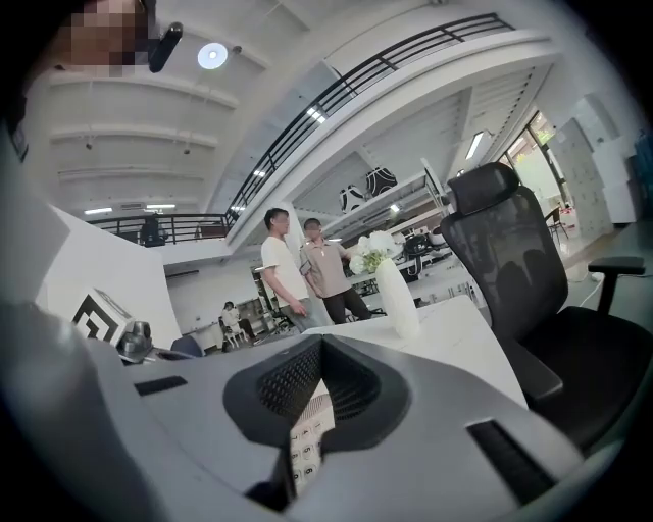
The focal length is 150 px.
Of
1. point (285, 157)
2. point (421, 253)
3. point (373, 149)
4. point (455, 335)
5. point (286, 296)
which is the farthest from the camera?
point (285, 157)

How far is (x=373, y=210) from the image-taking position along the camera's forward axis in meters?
2.093

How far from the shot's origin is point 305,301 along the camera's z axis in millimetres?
1267

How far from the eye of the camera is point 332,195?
3373 mm

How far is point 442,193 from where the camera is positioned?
1.236 m

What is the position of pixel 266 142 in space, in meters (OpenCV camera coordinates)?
(-2.119, -4.268, 4.607)

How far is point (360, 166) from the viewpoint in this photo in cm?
259.8

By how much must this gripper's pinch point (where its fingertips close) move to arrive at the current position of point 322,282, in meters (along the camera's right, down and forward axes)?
(-0.017, 0.177, 1.406)

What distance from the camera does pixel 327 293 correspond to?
58.55 inches

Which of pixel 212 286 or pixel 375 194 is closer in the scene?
pixel 375 194

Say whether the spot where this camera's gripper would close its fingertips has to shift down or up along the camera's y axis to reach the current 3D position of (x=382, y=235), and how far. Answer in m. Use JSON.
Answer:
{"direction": "up", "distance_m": 0.113}

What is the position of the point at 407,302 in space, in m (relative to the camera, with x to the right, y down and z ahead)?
(0.192, 0.099, 0.328)

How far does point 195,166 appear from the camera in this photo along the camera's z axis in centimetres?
421.5

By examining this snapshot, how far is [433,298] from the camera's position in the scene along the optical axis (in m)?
2.114

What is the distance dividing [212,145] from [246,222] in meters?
3.722

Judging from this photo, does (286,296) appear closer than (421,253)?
Yes

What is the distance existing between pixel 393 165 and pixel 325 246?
2477 mm

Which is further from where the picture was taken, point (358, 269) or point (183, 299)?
point (183, 299)

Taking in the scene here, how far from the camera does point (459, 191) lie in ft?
1.432

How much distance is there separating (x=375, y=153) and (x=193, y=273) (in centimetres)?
549.6

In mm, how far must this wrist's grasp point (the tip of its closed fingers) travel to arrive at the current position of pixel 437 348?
290

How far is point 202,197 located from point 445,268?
8177 mm

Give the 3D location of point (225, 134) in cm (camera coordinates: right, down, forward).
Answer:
(-311.3, -395.0, 353.2)

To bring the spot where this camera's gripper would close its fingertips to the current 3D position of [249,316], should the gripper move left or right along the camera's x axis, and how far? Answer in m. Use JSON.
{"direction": "left", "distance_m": 2.487}

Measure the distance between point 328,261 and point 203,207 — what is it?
6.691 meters

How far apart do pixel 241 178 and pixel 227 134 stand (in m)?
2.437

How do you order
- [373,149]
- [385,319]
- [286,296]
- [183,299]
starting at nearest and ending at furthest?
1. [385,319]
2. [286,296]
3. [373,149]
4. [183,299]
